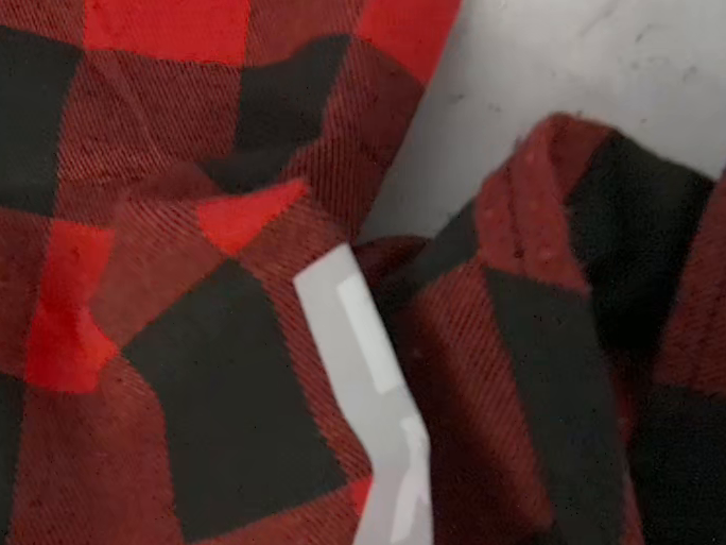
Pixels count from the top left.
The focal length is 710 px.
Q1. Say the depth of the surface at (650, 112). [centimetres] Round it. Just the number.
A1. 15

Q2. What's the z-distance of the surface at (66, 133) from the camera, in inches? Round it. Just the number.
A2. 6

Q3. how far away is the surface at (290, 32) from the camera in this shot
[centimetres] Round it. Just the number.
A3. 15

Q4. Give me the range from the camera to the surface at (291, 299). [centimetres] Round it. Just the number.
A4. 12

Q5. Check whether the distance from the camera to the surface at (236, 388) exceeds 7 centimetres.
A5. yes

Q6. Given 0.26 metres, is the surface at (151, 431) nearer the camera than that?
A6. yes

